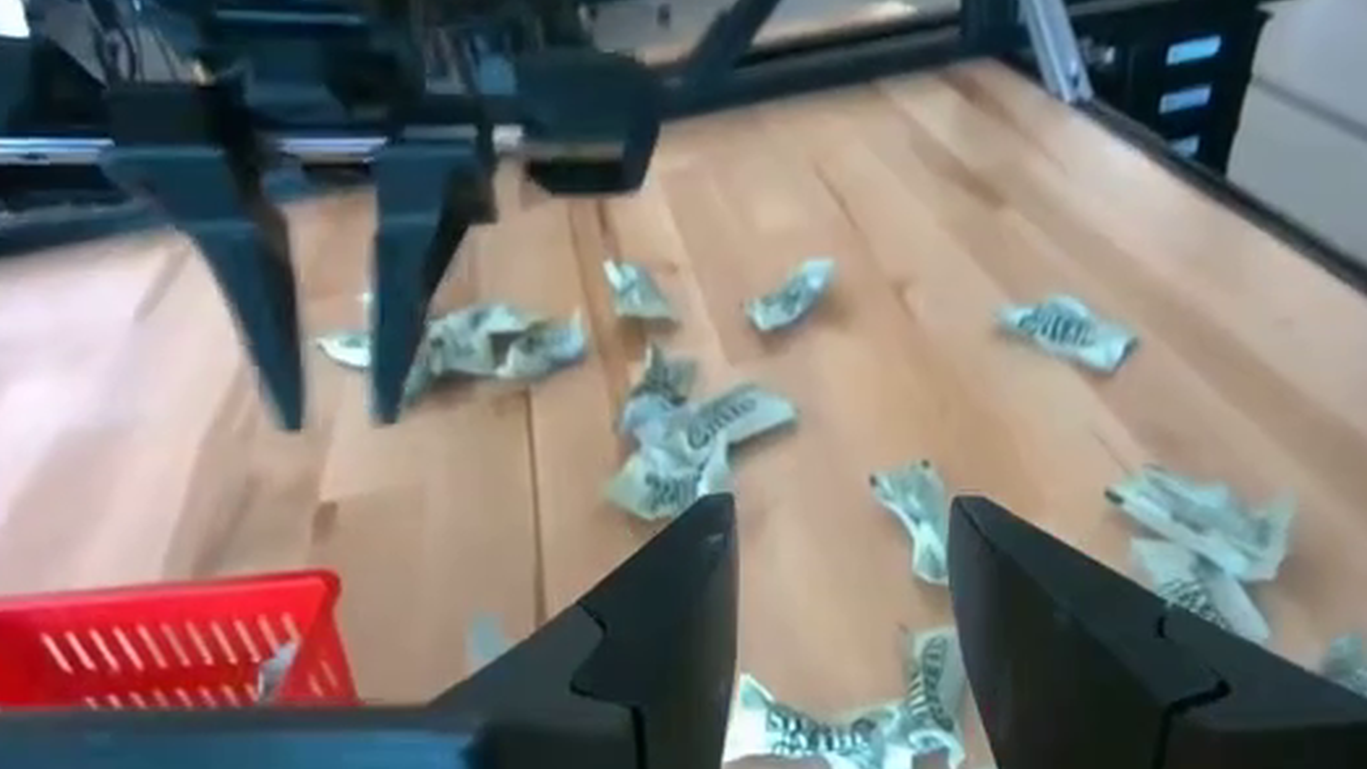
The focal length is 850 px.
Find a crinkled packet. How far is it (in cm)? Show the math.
Pixel: (1083, 338)
Opposite edges: (1023, 306), (1126, 357)
Size in pixels = √((1126 − 1023)² + (357 − 306)²) = 115 px
True size ≈ 4.9 cm
Distance from the camera = focal length × true size / size in pixels = 850 × 4.9 / 115 = 36.2 cm
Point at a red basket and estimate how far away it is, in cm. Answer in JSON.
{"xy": [142, 647], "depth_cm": 23.8}
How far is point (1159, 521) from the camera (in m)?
0.275
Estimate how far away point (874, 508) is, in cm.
30.2
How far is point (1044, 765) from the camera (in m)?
0.078
